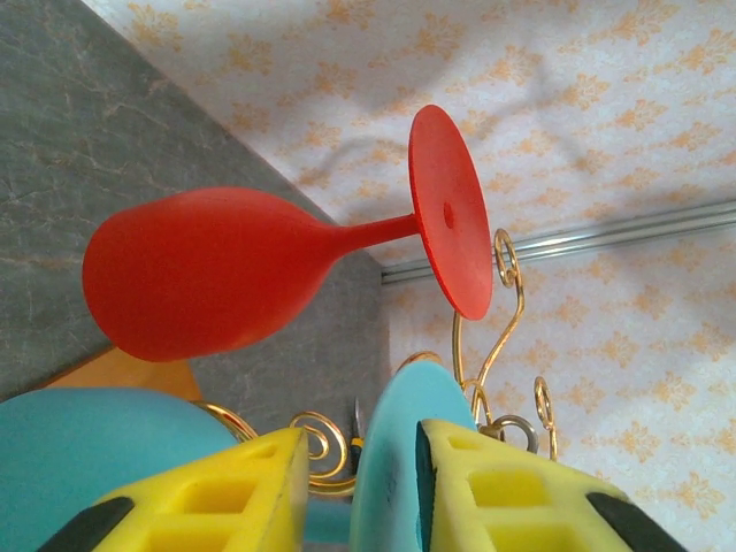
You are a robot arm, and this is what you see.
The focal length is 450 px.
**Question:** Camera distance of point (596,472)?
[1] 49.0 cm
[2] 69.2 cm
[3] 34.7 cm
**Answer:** [2]

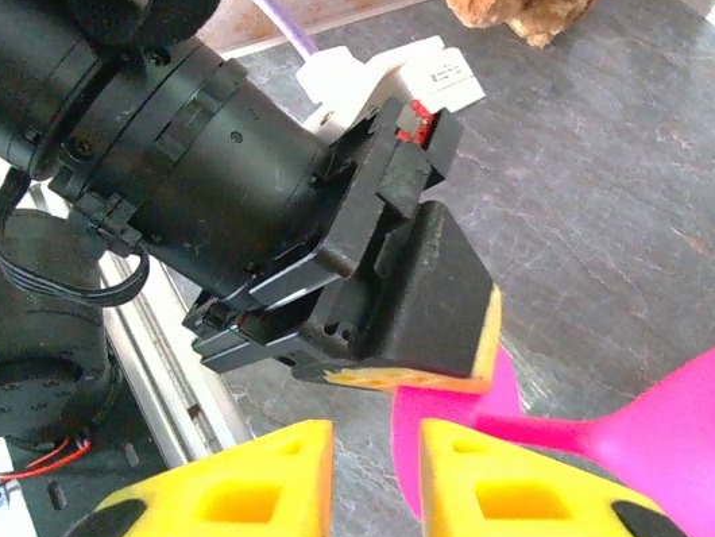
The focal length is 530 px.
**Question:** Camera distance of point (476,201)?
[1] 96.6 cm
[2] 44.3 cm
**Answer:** [2]

